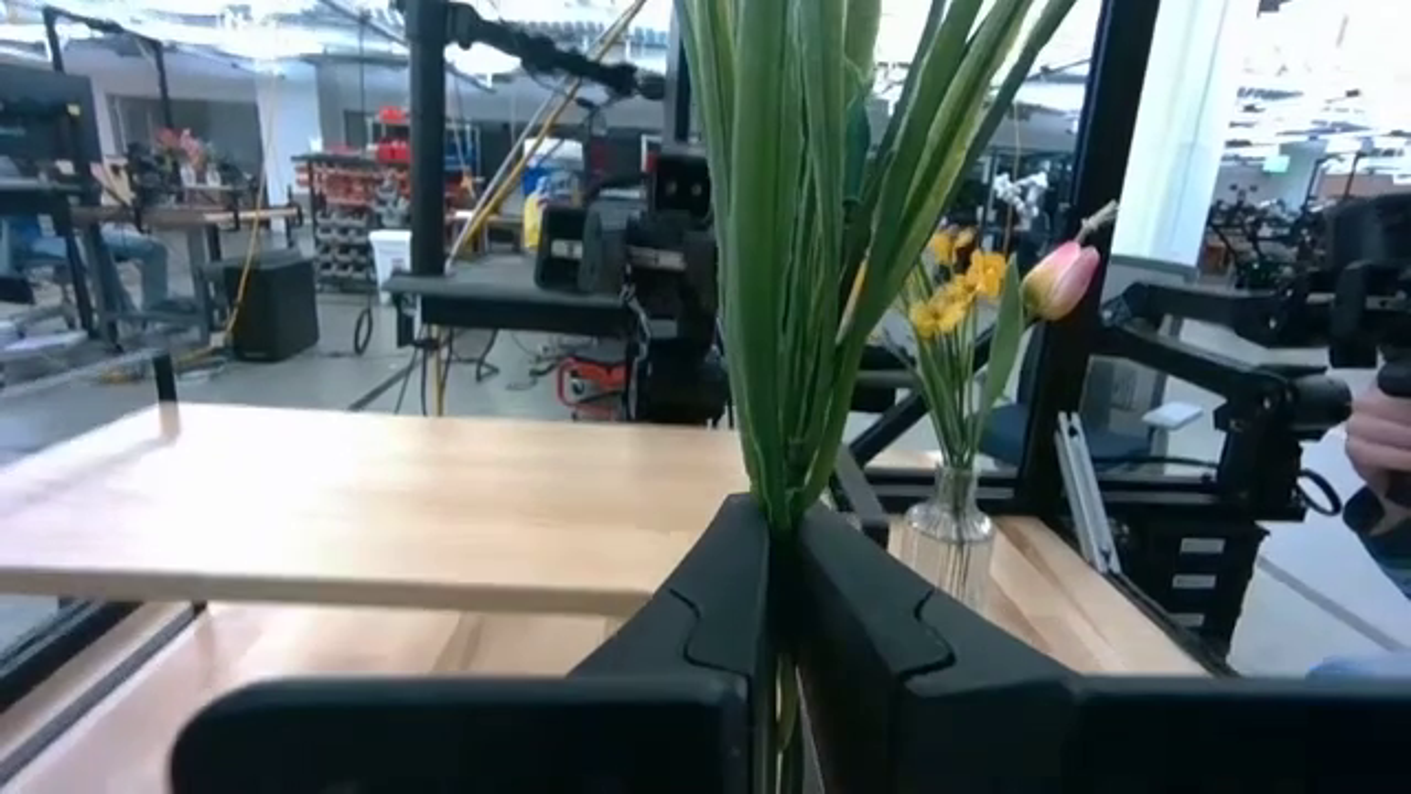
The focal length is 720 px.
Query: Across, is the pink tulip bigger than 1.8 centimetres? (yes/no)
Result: yes
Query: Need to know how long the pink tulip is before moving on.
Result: 5.0 centimetres
